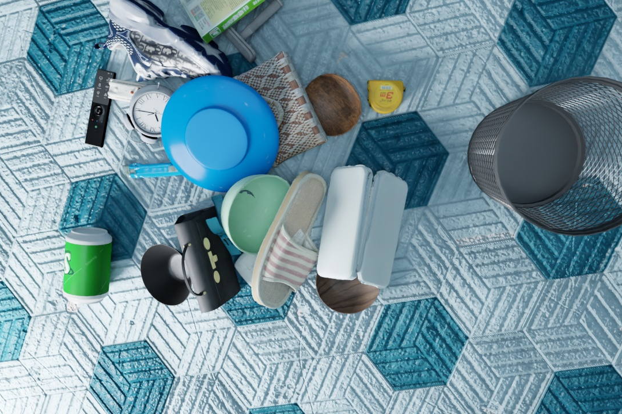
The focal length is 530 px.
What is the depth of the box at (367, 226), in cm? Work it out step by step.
Edges: (366, 166), (344, 280)
True size across the line of sight ≈ 21.2 cm
Size in pixels = sqrt((366 - 344)^2 + (280 - 166)^2) = 116 px
Distance = focal length * true size / size in pixels = 530 * 21.2 / 116 = 96.9 cm
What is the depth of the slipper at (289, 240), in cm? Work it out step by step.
Edges: (321, 176), (262, 305)
True size across the line of sight ≈ 25.9 cm
Size in pixels = sqrt((321 - 262)^2 + (305 - 176)^2) = 142 px
Distance = focal length * true size / size in pixels = 530 * 25.9 / 142 = 96.7 cm
